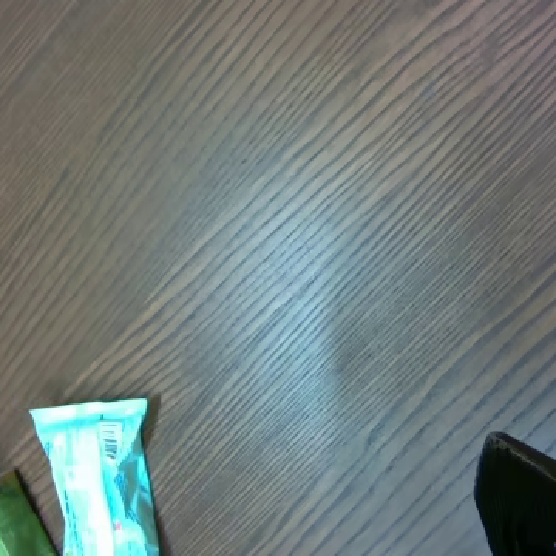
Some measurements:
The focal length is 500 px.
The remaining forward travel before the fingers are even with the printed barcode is seven inches.
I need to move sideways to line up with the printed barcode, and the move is three inches to the left.
